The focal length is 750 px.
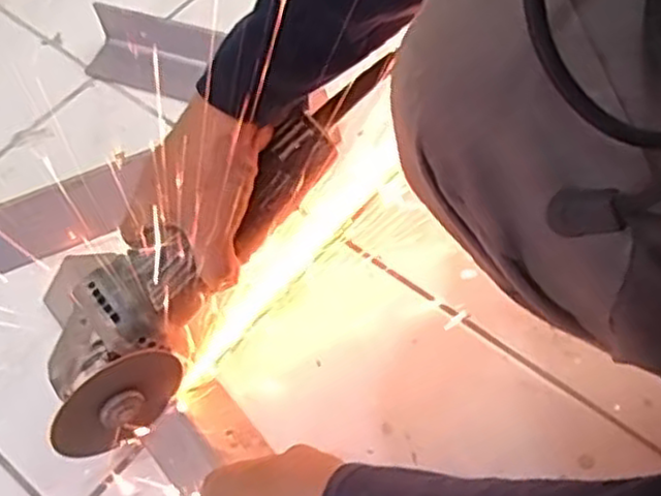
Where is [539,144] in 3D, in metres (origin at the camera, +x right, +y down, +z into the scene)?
(0.067, -0.033, 0.245)

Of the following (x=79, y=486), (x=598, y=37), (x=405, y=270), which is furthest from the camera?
(x=405, y=270)

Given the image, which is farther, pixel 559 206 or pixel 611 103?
pixel 611 103

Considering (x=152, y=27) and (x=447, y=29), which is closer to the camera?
(x=447, y=29)

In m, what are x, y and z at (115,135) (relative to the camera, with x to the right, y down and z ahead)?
(-0.198, -0.103, 0.685)

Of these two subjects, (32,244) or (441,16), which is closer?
(441,16)

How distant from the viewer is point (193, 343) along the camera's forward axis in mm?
529

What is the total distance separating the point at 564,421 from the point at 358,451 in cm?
14.7

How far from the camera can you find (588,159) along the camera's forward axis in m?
0.25

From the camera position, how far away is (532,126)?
0.801ft

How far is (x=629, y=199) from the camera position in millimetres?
192

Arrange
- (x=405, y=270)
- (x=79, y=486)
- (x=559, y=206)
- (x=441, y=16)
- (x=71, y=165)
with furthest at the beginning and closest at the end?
1. (x=71, y=165)
2. (x=405, y=270)
3. (x=79, y=486)
4. (x=441, y=16)
5. (x=559, y=206)

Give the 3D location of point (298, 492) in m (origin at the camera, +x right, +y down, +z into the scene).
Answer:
(-0.017, 0.131, 0.404)

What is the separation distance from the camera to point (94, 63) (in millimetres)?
729

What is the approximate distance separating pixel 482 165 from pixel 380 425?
12.92 inches

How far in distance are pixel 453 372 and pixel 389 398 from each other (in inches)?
2.06

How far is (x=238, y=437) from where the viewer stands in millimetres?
525

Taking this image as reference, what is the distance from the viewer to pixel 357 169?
53.1cm

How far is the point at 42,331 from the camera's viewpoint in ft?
1.94

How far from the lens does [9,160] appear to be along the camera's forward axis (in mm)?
677

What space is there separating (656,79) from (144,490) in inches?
16.88

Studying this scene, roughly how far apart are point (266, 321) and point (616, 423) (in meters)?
0.26

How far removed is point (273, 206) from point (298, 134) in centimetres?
4.9
